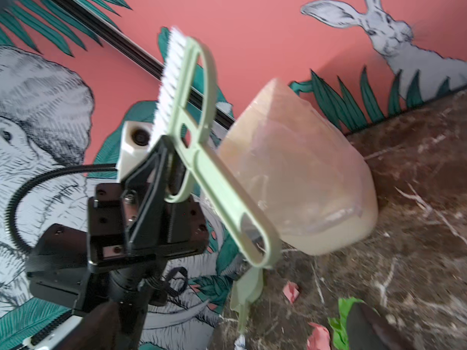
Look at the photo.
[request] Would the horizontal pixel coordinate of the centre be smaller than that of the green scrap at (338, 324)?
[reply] yes
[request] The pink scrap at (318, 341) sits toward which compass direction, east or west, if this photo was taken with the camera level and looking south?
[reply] west
